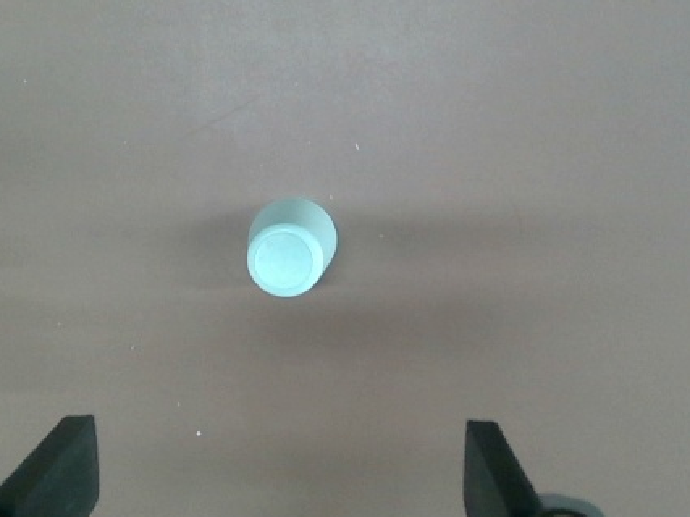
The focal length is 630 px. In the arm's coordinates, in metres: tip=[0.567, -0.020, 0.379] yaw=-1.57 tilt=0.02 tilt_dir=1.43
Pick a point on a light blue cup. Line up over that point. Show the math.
Light blue cup: at (294, 238)
Going straight down, the gripper lands at: (319, 241)
Gap right in the picture: about -0.017 m
Gap up in the picture: about 0.004 m
Picture right, in the arm's axes = (cos(yaw), sin(yaw)) = (cos(-1.57), sin(-1.57)) = (0.001, -1.000)
Picture up, in the arm's axes = (-sin(yaw), cos(yaw)) = (1.000, 0.001)
Move = gap right * picture right + gap up * picture up = -0.017 * (0.001, -1.000) + 0.004 * (1.000, 0.001) = (0.004, 0.017) m
Goal = tip + move = (0.567, -0.020) + (0.004, 0.017) = (0.571, -0.003) m
Length of the move = sqrt(0.004^2 + 0.017^2) = 0.017 m
Lined up already (within 0.02 m)? 0.017 < 0.02, so yes
